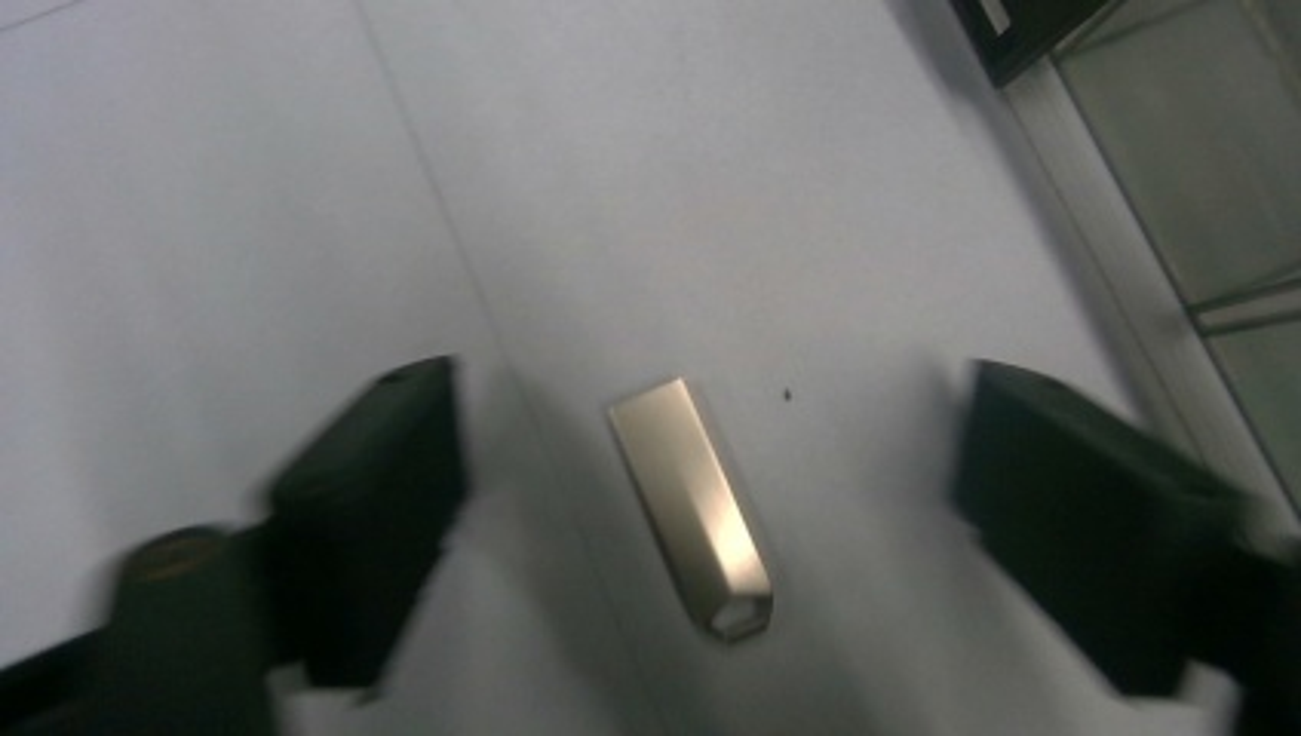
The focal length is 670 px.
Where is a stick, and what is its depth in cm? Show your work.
Pixel: (694, 504)
Edge pixels: (643, 394), (746, 636)
Span in pixels = sqrt((746 - 643)^2 + (636 - 394)^2) = 263 px
Real span: about 3.9 cm
Distance from the camera = focal length * real span / span in pixels = 670 * 3.9 / 263 = 9.9 cm
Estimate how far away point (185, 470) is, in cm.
10.3
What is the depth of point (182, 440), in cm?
10.4
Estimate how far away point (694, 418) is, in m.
0.102
